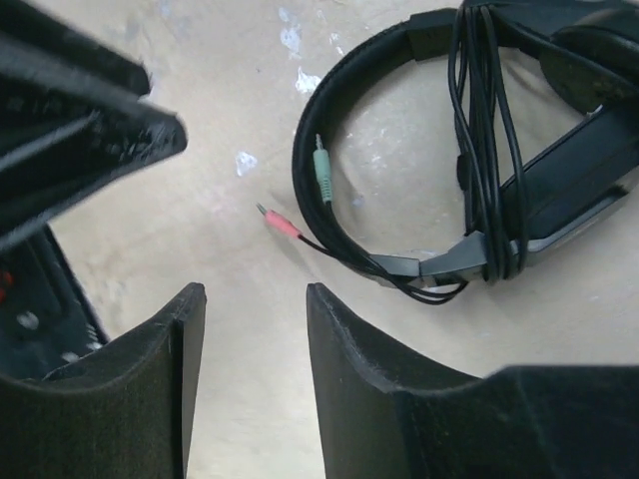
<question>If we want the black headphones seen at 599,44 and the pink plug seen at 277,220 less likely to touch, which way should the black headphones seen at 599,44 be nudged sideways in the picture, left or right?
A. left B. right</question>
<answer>B</answer>
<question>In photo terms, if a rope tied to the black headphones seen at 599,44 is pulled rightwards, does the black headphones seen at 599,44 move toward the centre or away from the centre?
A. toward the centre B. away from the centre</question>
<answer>B</answer>
